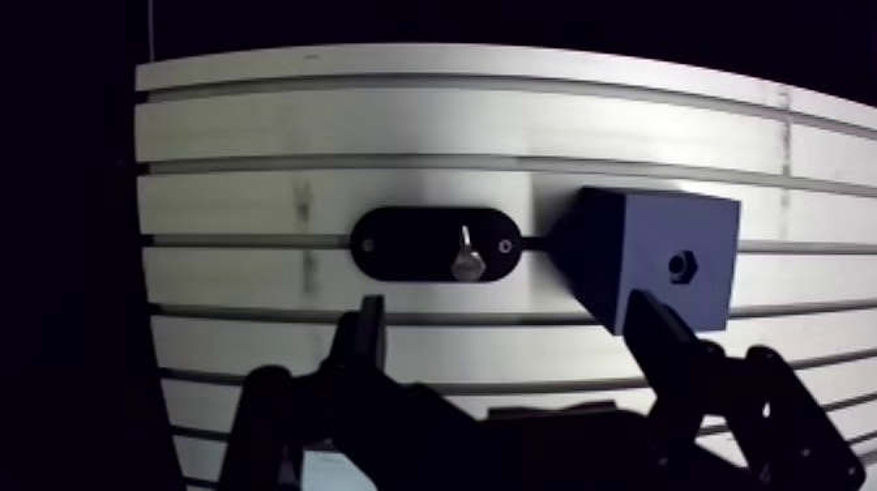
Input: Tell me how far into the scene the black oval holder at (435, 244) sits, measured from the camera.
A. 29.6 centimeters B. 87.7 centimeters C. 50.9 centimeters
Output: A
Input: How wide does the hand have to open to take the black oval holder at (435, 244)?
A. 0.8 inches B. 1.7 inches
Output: B
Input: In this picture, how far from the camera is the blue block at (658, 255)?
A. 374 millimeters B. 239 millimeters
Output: B
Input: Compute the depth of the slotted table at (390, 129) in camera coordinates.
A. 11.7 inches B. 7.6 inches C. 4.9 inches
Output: A
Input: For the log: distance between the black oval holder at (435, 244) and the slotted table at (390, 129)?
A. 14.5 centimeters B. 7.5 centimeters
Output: B
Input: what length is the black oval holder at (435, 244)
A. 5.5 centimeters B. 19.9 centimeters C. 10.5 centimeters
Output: C
